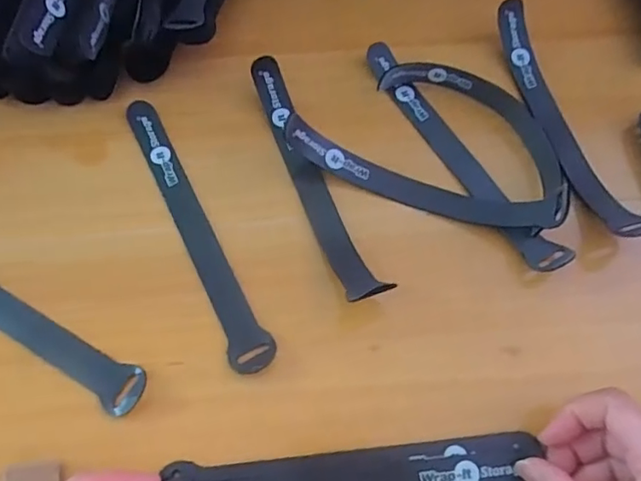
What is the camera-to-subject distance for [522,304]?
0.340 m

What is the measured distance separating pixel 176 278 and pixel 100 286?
0.161 feet

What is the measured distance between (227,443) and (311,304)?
0.293 ft

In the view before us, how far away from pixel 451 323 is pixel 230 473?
149 mm

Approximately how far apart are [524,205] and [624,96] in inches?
5.49

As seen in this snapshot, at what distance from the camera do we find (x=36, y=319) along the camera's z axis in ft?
1.057

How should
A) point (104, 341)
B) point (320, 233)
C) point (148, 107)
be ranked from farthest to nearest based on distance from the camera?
point (148, 107)
point (320, 233)
point (104, 341)

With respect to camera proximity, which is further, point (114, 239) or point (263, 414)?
point (114, 239)

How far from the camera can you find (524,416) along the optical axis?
0.303 metres

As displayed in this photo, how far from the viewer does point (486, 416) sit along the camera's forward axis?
0.304 m

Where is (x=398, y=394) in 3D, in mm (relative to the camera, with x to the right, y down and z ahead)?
(43, 85, 306)

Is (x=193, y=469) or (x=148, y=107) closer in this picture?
(x=193, y=469)

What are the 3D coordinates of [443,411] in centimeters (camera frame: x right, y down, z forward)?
(6.7, 9.3, 30.4)

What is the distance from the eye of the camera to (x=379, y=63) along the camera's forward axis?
0.412 m

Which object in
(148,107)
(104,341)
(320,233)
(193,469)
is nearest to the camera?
(193,469)

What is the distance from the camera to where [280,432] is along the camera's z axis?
0.296m

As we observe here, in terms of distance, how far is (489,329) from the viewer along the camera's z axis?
331 mm

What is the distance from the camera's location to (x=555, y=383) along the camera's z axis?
0.313 meters

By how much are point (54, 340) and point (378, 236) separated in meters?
0.201

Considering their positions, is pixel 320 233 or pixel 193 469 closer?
pixel 193 469

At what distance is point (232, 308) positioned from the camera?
32.5 centimetres

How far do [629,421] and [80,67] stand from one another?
14.84 inches

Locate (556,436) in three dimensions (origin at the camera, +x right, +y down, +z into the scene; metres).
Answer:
(0.120, 0.100, 0.286)
